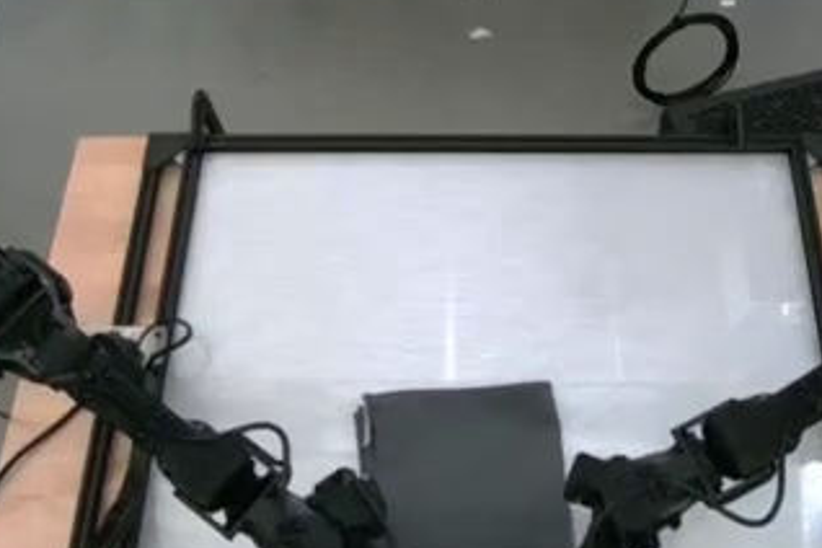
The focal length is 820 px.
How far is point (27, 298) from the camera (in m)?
0.687
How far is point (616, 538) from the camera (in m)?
0.846
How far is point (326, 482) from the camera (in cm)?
92.3
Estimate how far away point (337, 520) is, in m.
0.827
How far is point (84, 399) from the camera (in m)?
0.678
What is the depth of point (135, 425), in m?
0.710
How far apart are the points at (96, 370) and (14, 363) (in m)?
0.061
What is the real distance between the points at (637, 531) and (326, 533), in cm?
30.7
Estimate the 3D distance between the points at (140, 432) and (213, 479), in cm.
8.3
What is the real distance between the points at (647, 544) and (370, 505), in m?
0.282
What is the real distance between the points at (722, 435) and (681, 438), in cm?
3.8
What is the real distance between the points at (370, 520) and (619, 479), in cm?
24.9
